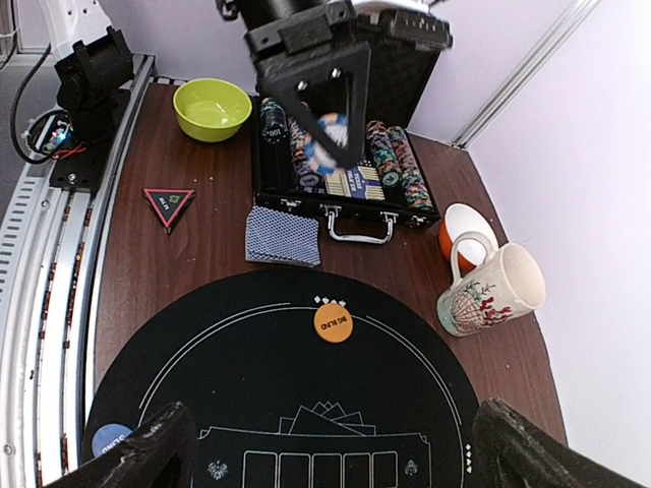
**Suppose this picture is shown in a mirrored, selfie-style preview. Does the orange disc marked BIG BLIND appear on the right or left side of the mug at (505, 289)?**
right

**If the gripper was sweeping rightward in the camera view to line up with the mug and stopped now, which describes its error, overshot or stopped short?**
stopped short

